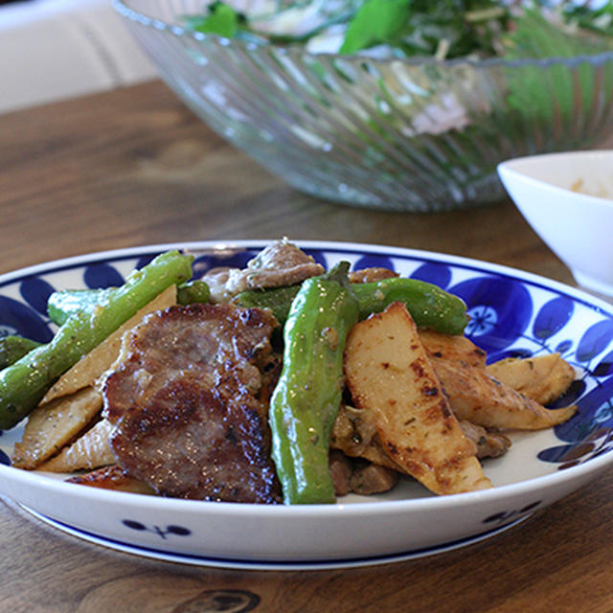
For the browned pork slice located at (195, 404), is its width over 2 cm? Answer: yes
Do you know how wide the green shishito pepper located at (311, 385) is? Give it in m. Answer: about 0.018 m
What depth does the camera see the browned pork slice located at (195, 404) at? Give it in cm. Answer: about 38.3 cm
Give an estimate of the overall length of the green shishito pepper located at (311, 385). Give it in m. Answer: about 0.072 m
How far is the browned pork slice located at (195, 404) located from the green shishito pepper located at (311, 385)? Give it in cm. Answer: about 3.5 cm
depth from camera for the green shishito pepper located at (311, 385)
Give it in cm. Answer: about 38.0 cm
